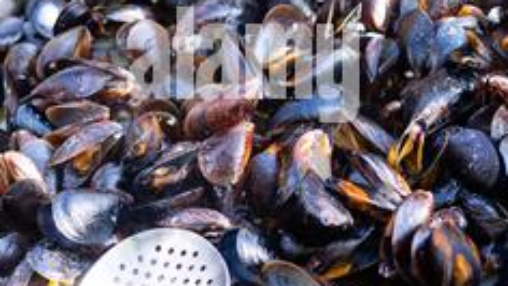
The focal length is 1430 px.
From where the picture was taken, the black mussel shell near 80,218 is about 102.4 centimetres away.
